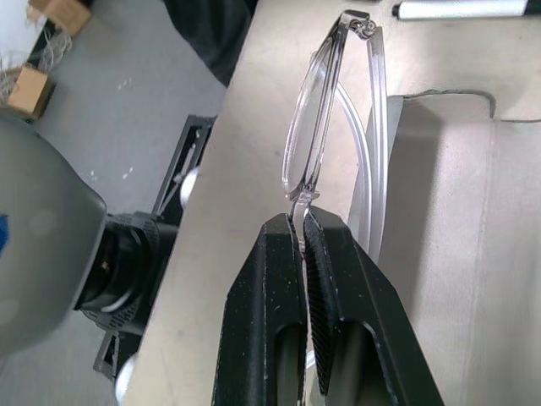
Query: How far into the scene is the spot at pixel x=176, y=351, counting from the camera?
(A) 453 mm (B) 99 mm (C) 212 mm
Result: (C) 212 mm
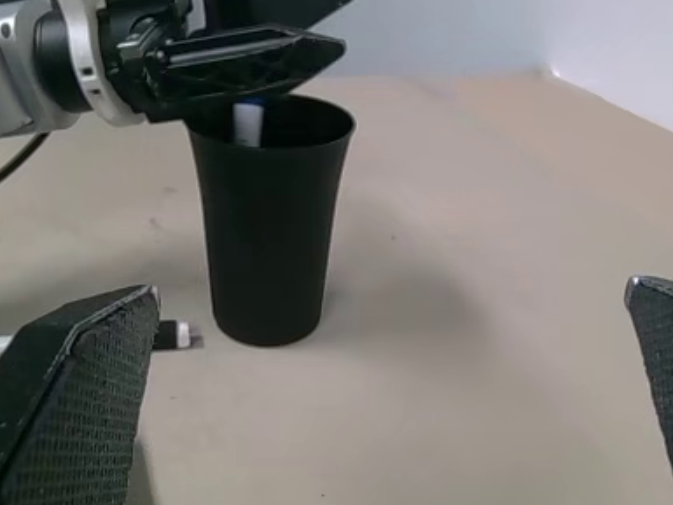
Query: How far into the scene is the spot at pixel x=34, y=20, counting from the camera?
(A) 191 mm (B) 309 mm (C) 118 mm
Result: (B) 309 mm
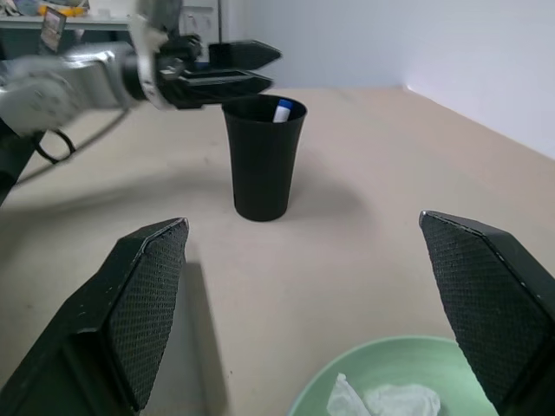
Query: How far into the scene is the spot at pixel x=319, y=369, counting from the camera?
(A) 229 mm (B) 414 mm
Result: (A) 229 mm
